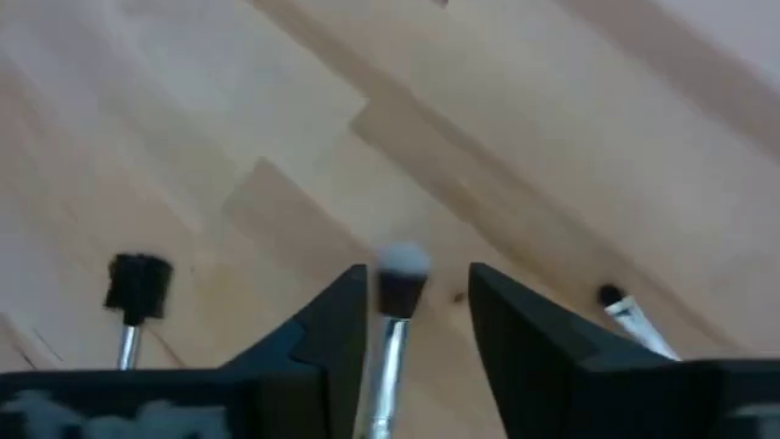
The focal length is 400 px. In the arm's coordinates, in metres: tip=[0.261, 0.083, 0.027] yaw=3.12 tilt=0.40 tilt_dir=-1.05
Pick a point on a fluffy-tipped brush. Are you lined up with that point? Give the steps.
Fluffy-tipped brush: at (393, 320)
Where the gripper would land: (438, 264)
Gap right in the image ≈ -0.017 m
Gap up in the image ≈ -0.021 m
Image right, in the arm's axes = (cos(yaw), sin(yaw)) = (cos(3.12), sin(3.12)) = (-1.000, 0.022)
Image up, in the arm's axes = (-sin(yaw), cos(yaw)) = (-0.022, -1.000)
Move = gap right × image right + gap up × image up = -0.017 × (-1.000, 0.022) + (-0.021) × (-0.022, -1.000) = (0.017, 0.021) m
Target = tip + move = (0.261, 0.083) + (0.017, 0.021) = (0.278, 0.104) m
Length of the move = √(0.017² + 0.021²) = 0.027 m
Lined up (within 0.02 m)? 0.027 ≥ 0.02, so no
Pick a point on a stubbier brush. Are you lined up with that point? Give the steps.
Stubbier brush: at (132, 303)
Where the gripper would land: (438, 264)
Gap right in the image ≈ -0.127 m
Gap up in the image ≈ -0.020 m
Image right, in the arm's axes = (cos(yaw), sin(yaw)) = (cos(3.12), sin(3.12)) = (-1.000, 0.022)
Image up, in the arm's axes = (-sin(yaw), cos(yaw)) = (-0.022, -1.000)
Move = gap right × image right + gap up × image up = -0.127 × (-1.000, 0.022) + (-0.020) × (-0.022, -1.000) = (0.127, 0.017) m
Target = tip + move = (0.261, 0.083) + (0.127, 0.017) = (0.388, 0.100) m
Length of the move = √(0.127² + 0.017²) = 0.128 m
Lined up (within 0.02 m)? 0.128 ≥ 0.02, so no
